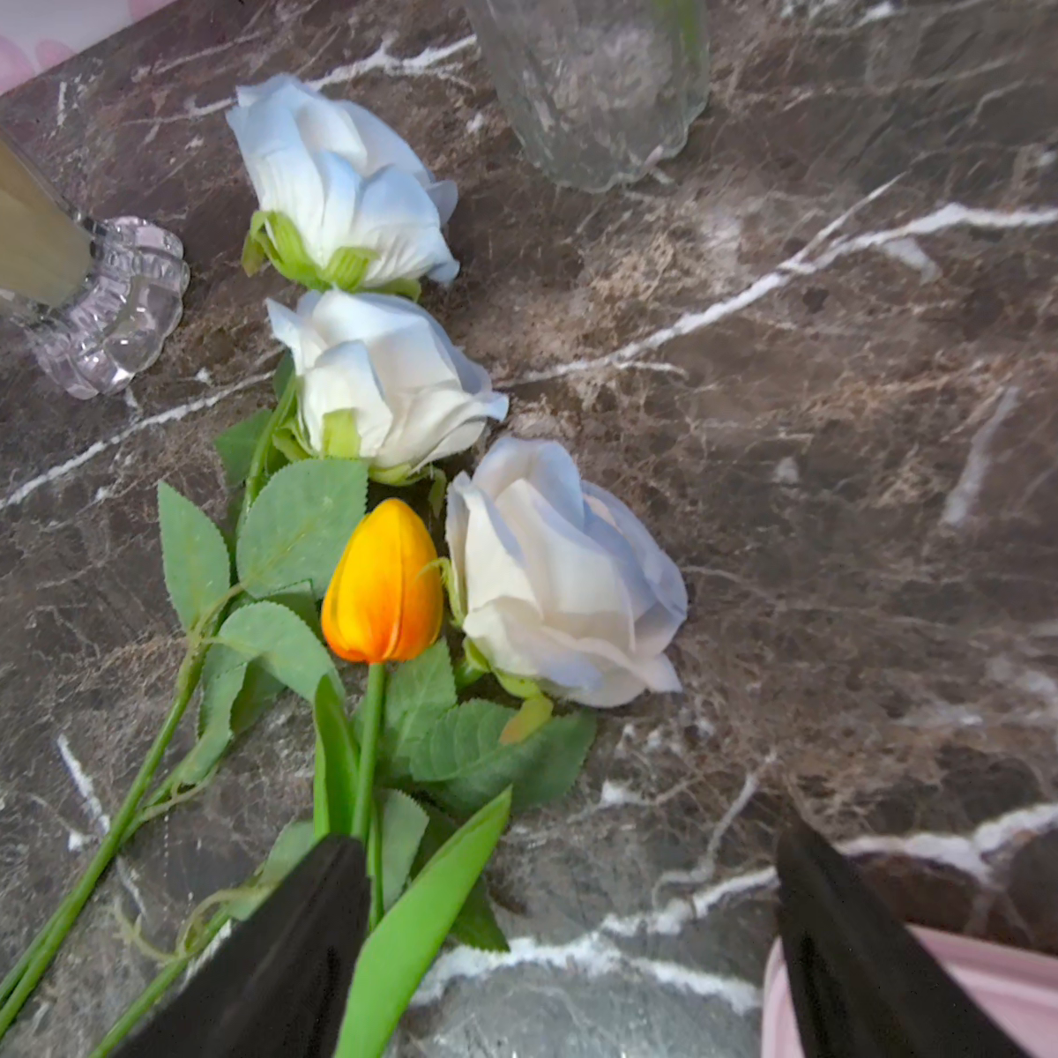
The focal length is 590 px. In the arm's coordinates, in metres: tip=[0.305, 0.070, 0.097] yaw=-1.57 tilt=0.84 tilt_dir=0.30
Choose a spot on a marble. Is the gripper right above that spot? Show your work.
Marble: pixel (969, 354)
Going straight down, the gripper lands at: (656, 816)
Error right in the picture ≈ 0.100 m
Error up in the picture ≈ 0.122 m
Picture right, in the arm's axes = (cos(yaw), sin(yaw)) = (cos(-1.57), sin(-1.57)) = (0.001, -1.000)
Picture up, in the arm's axes = (-sin(yaw), cos(yaw)) = (1.000, 0.001)
Move = error right × picture right + error up × picture up = 0.100 × (0.001, -1.000) + 0.122 × (1.000, 0.001) = (0.122, -0.100) m
New position = tip + move = (0.305, 0.070) + (0.122, -0.100) = (0.427, -0.030) m
Length of the move = √(0.122² + (-0.100)²) = 0.158 m
Lined up (within 0.02 m)? 0.158 ≥ 0.02, so no
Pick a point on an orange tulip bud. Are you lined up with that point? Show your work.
Orange tulip bud: pixel (382, 611)
Going straight down, the gripper lands at: (656, 816)
Error right in the picture ≈ -0.067 m
Error up in the picture ≈ 0.051 m
Picture right, in the arm's axes = (cos(yaw), sin(yaw)) = (cos(-1.57), sin(-1.57)) = (0.001, -1.000)
Picture up, in the arm's axes = (-sin(yaw), cos(yaw)) = (1.000, 0.001)
Move = error right × picture right + error up × picture up = -0.067 × (0.001, -1.000) + 0.051 × (1.000, 0.001) = (0.051, 0.067) m
New position = tip + move = (0.305, 0.070) + (0.051, 0.067) = (0.356, 0.137) m
Length of the move = √(0.051² + 0.067²) = 0.084 m
Lined up (within 0.02 m)? 0.084 ≥ 0.02, so no
